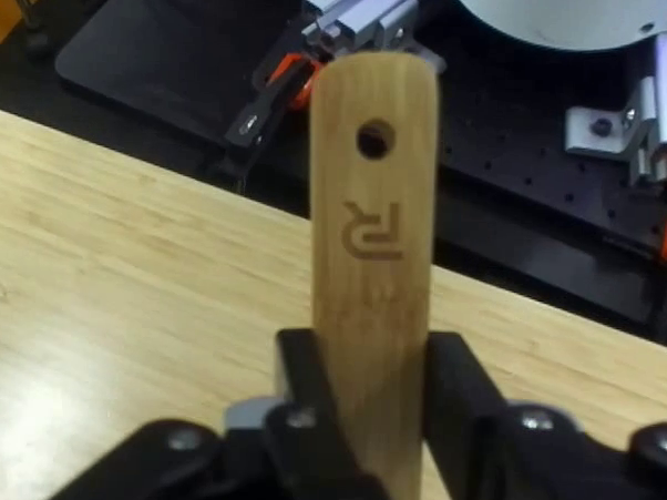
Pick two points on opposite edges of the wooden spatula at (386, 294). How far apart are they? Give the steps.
True span ~ 2.3 cm
Edge pixels: (313, 294), (429, 294)
Apparent span = 429 - 313 = 116 px
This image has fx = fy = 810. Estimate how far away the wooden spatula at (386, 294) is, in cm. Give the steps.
Distance from the camera = focal length * true span / apparent span = 810 * 2.3 / 116 = 16.1 cm
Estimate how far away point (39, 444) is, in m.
0.361
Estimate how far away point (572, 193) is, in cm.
49.5
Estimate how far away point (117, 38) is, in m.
0.589
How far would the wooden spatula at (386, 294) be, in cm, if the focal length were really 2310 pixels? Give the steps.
Distance from the camera = focal length * true span / apparent span = 2310 * 2.3 / 116 = 45.8 cm
